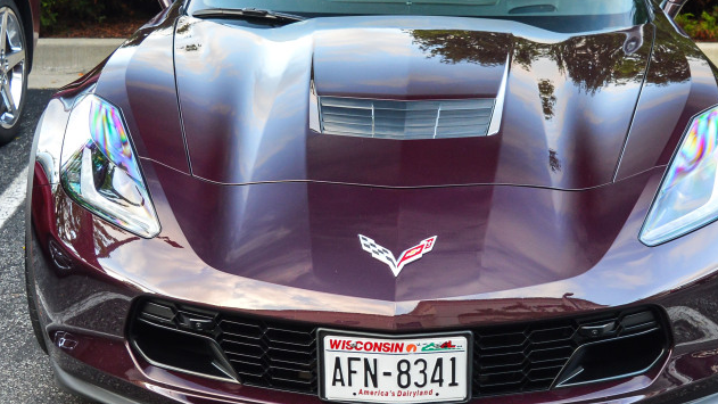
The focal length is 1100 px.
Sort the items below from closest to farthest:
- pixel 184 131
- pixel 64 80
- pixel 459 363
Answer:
pixel 459 363
pixel 184 131
pixel 64 80

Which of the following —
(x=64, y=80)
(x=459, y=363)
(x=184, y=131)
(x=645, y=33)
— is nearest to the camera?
(x=459, y=363)

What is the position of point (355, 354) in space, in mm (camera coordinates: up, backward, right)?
(-335, -2439, -7)

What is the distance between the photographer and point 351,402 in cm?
249

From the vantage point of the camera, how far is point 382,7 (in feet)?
11.9

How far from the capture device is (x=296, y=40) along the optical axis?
10.8 feet

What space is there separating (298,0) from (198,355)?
1.50m

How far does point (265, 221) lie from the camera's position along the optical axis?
102 inches

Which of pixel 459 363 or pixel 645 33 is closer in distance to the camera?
pixel 459 363

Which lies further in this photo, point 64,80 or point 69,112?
point 64,80

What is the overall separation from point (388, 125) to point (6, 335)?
1.48m

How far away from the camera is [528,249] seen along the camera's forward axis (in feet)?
8.27

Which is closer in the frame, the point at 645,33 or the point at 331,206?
the point at 331,206

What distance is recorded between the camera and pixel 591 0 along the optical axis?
3.70m

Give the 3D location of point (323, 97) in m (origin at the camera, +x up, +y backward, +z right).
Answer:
(0.28, -2.97, -0.09)

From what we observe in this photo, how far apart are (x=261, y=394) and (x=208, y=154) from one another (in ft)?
2.12

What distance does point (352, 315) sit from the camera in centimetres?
241

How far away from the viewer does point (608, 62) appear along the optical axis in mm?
3202

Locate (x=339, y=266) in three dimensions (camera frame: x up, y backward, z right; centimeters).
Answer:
(-14, -247, -4)

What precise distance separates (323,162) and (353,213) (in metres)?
0.21

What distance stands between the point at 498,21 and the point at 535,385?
1.39 metres

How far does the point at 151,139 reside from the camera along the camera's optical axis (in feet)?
9.43

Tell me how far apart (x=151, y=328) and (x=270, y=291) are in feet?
1.15
